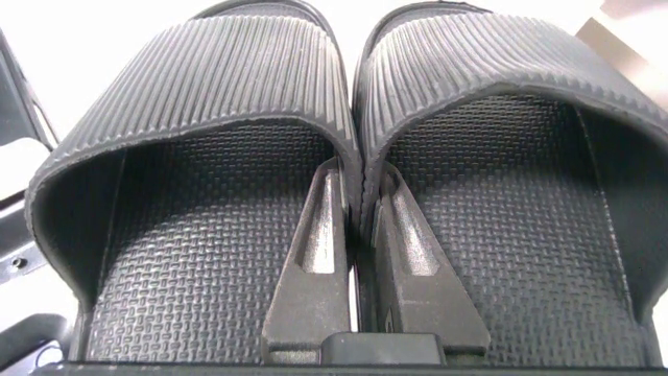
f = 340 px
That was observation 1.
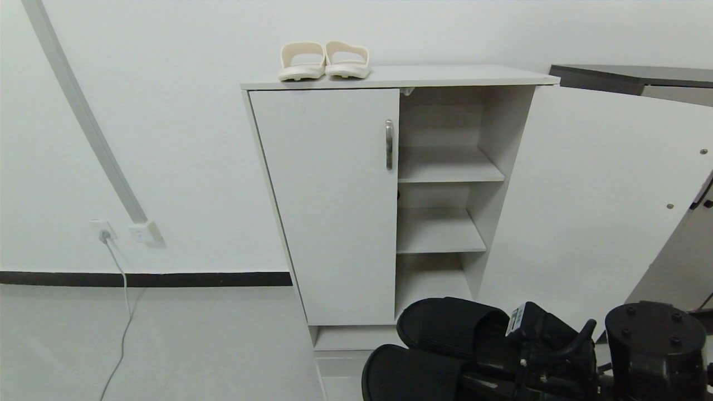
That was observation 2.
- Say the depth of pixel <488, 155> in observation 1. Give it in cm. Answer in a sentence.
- The camera is separated from pixel <488, 155> in observation 1 by 14.0 cm.
